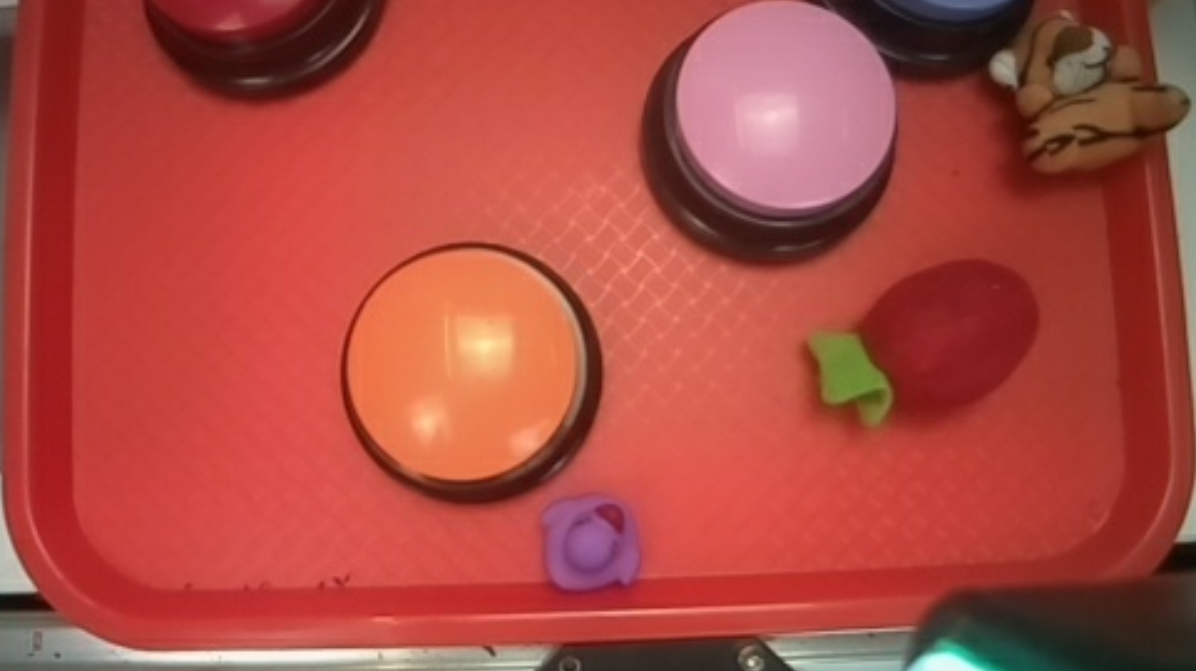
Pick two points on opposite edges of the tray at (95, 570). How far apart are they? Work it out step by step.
Physical span: about 40.8 cm
Opposite edges: (8, 237), (1174, 237)
Span in pixels = 1174 - 8 = 1166 px
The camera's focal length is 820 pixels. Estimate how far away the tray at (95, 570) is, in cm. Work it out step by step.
Distance from the camera = focal length * physical span / span in pixels = 820 * 40.8 / 1166 = 28.7 cm
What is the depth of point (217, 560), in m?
0.281
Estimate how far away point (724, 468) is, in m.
0.286
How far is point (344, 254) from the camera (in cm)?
28.7
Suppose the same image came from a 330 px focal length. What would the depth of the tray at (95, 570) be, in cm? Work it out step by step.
Distance from the camera = focal length * physical span / span in pixels = 330 * 40.8 / 1166 = 11.5 cm
